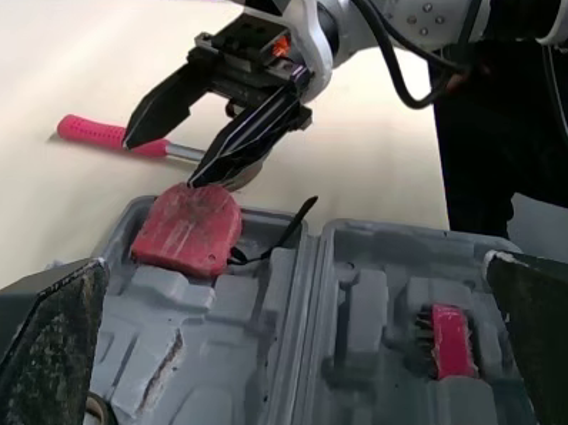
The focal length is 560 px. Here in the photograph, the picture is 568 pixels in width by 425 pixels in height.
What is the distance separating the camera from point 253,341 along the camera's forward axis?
29.0 centimetres

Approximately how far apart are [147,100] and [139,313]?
11.9 cm

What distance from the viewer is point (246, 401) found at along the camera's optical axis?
0.260m

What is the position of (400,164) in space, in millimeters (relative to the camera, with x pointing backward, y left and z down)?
(-444, -90, -37)

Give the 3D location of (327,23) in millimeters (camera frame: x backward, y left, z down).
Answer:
(-322, -24, -107)

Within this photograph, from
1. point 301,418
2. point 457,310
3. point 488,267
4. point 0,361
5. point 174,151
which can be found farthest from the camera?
point 174,151

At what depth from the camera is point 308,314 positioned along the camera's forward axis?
0.296m

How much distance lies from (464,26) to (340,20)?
0.233 ft

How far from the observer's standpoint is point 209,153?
0.296 m

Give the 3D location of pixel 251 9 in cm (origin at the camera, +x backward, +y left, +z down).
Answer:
(-30.1, 1.8, -10.9)

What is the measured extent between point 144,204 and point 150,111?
7.7 centimetres

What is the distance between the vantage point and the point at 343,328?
29.4 cm

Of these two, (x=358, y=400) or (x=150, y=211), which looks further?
(x=150, y=211)

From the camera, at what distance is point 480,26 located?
0.332 metres

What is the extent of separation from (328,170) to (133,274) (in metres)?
0.181

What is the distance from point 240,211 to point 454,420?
175mm

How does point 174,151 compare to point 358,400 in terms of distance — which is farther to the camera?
point 174,151

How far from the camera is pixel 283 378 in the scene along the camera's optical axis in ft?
0.856

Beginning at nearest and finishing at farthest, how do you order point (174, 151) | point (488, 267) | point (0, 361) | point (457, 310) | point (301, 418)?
point (0, 361) < point (488, 267) < point (301, 418) < point (457, 310) < point (174, 151)

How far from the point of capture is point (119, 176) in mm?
416

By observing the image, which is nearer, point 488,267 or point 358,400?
point 488,267

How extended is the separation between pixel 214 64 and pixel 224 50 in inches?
0.45

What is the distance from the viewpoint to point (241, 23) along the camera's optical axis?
1.058 feet
